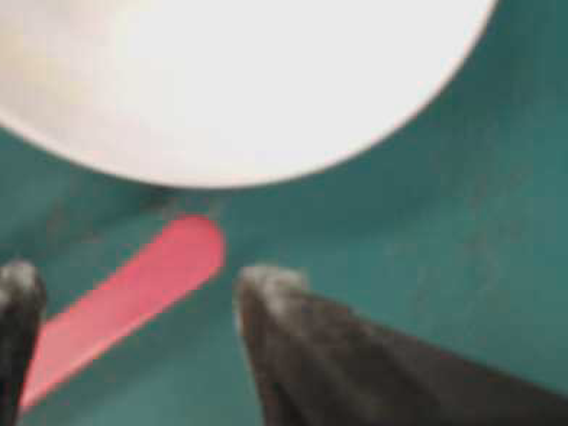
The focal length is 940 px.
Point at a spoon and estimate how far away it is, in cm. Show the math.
Location: (120, 300)
Opposite edges: (96, 288), (131, 332)
Apparent span = sqrt((131 - 96)^2 + (332 - 288)^2) = 56 px
Physical span ≈ 1.4 cm
Distance from the camera = focal length * physical span / apparent span = 940 * 1.4 / 56 = 23.5 cm
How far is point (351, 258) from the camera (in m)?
0.279
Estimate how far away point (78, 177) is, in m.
0.261
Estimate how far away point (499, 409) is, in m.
0.087
